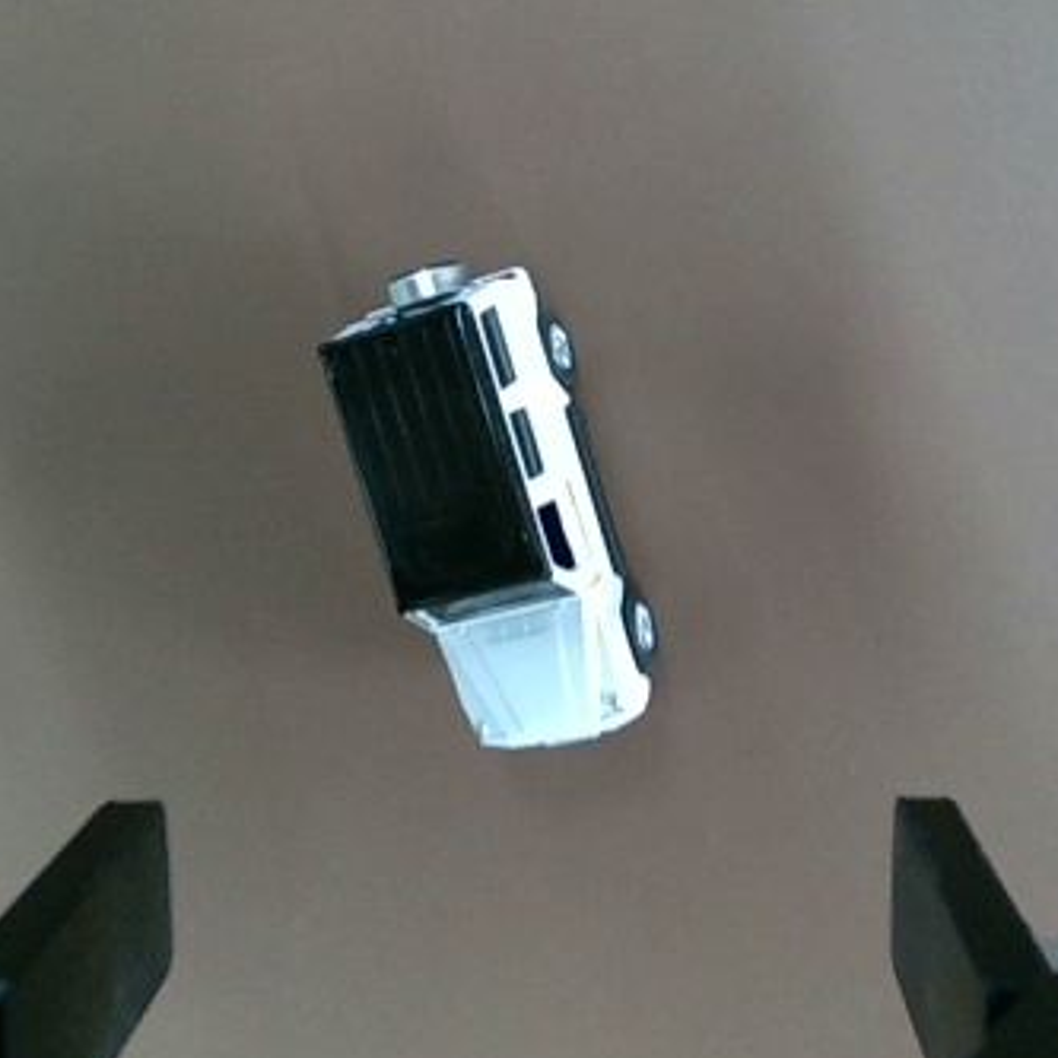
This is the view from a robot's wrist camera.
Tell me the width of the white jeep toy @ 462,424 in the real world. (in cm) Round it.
Probably around 6 centimetres.

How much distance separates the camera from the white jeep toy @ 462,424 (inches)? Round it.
The white jeep toy @ 462,424 sits about 12 inches away.

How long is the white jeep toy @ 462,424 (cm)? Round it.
I'd say 13 centimetres.

